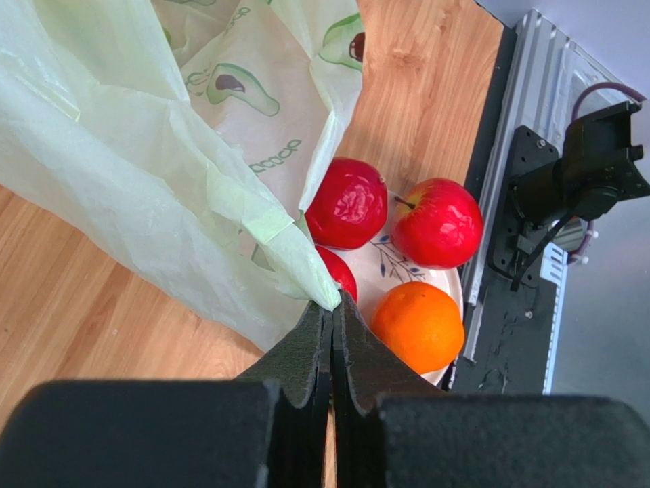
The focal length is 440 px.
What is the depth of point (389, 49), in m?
0.49
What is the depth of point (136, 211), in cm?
14.6
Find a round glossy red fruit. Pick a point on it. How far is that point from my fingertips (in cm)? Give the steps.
Where the fingertips would meet: at (332, 304), depth ≈ 14.9 cm
Round glossy red fruit: at (345, 215), depth ≈ 33.3 cm
Forward = object depth - fingertip depth = 33.3 - 14.9 = 18.4 cm
Right of the fingertips ≈ 0.9 cm
Down from the fingertips ≈ -4.3 cm
Total distance = √(forward² + right² + down²) = √(18.4² + 0.9² + (-4.3)²) = 18.9 cm
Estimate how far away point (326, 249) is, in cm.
33.9
